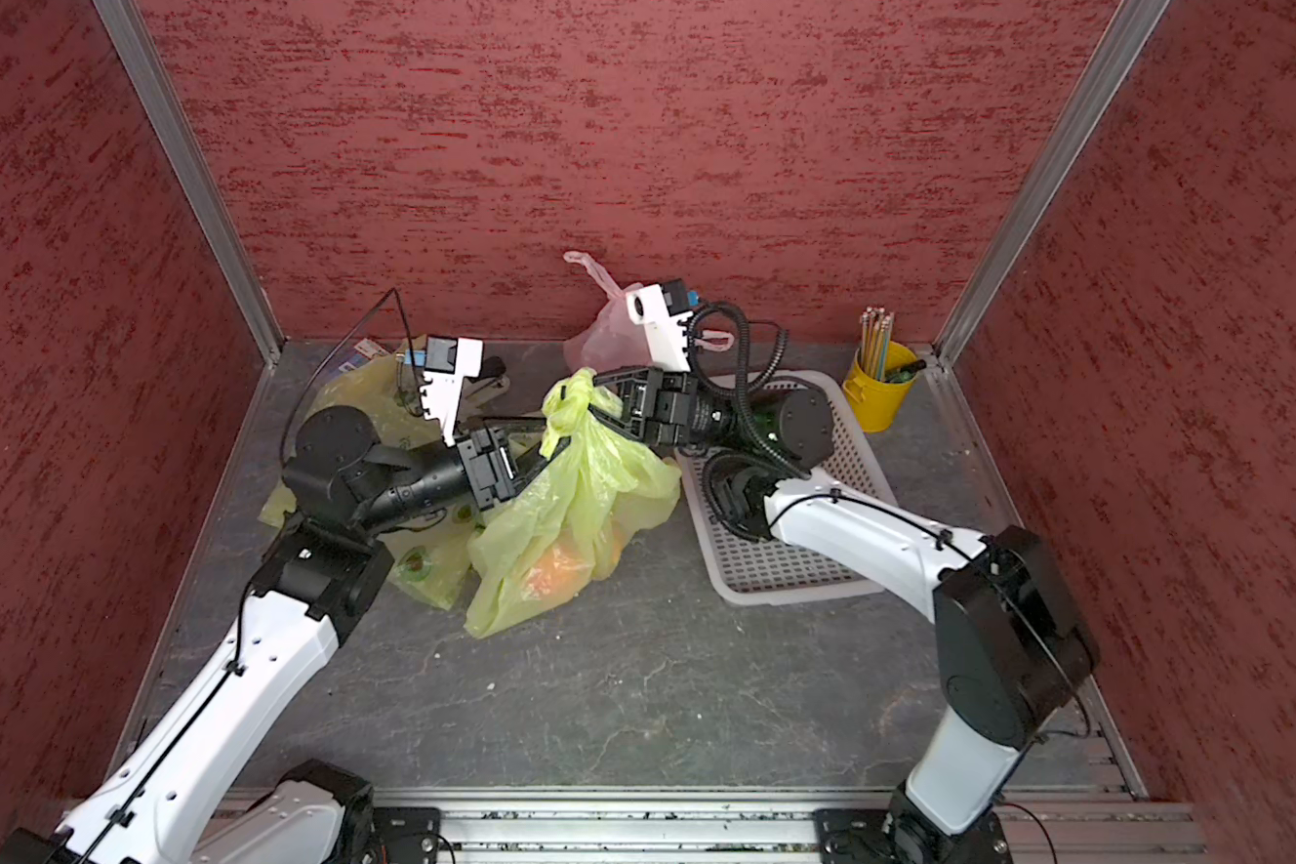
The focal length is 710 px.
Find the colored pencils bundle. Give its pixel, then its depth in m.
(876, 323), 1.024 m
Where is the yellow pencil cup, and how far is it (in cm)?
(880, 405), 107.1 cm
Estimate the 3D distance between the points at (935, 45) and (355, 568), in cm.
90.1
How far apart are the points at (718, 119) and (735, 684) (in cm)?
72.8
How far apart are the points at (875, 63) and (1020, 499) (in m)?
0.68
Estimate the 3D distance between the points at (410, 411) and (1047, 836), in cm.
74.5
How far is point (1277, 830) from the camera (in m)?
0.68
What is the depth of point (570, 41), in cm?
86.2
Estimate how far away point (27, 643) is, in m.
0.72
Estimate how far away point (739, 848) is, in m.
0.77
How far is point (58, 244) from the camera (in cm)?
75.7
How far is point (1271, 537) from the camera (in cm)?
69.1
